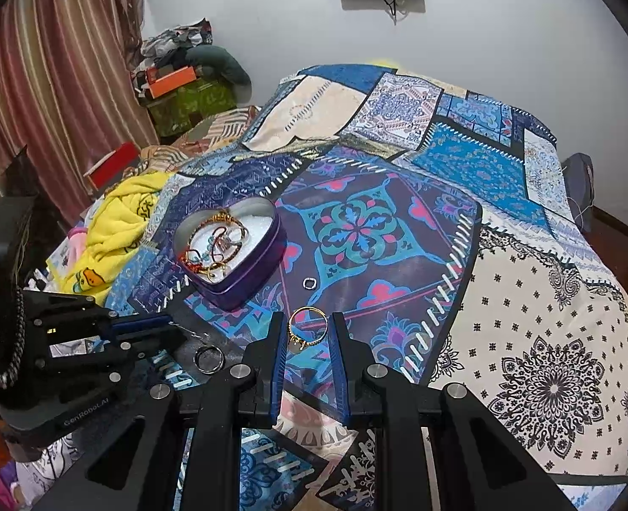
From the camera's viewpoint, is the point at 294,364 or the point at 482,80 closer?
the point at 294,364

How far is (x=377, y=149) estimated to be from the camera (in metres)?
0.34

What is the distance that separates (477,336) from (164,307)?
0.848ft

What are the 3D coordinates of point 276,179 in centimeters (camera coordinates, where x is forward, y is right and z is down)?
(28.6, -4.2, -8.6)

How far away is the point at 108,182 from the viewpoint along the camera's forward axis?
0.85m

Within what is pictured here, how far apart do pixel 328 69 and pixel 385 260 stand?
63.3cm

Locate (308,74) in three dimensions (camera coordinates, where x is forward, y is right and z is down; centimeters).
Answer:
(56.5, -0.9, -47.2)

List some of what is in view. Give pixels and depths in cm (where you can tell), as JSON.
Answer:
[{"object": "yellow blanket", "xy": [113, 231], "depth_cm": 39.6}, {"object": "gold ring", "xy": [305, 328]}, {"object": "thin silver ring", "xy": [209, 359]}, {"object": "purple heart-shaped tin", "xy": [248, 282], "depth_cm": 19.3}]

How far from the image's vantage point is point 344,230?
227 millimetres

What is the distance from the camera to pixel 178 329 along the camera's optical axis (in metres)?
0.16

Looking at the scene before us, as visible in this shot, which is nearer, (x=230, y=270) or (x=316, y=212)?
(x=230, y=270)

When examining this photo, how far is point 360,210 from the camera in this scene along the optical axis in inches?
9.16

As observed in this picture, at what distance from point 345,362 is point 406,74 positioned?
0.75m

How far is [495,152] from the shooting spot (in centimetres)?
41.4

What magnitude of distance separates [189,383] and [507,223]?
0.33 m

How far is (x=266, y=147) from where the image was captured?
1.558ft

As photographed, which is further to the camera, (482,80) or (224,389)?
(482,80)

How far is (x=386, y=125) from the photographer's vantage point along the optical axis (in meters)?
0.48
